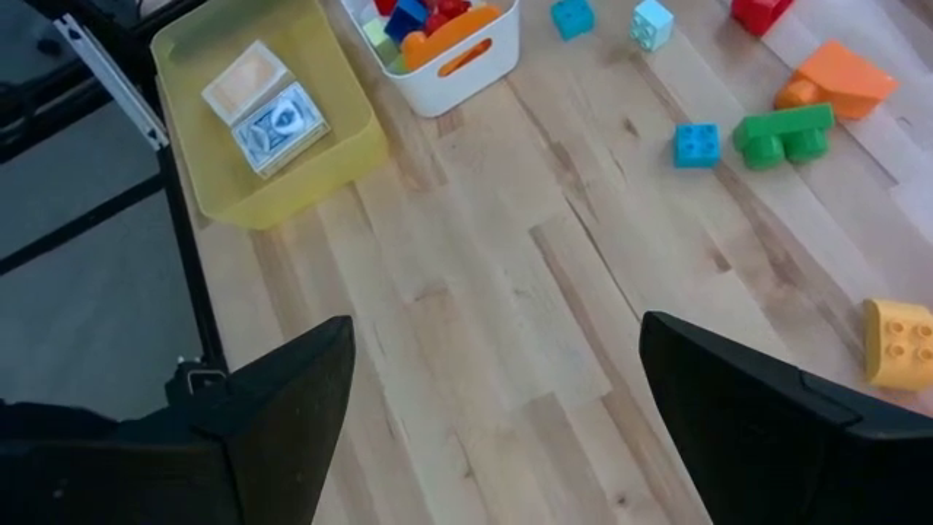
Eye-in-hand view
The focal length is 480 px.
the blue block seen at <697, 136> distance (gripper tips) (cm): 36.5
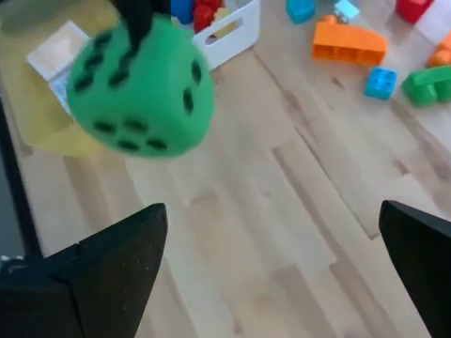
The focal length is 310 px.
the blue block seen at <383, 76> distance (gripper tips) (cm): 35.0
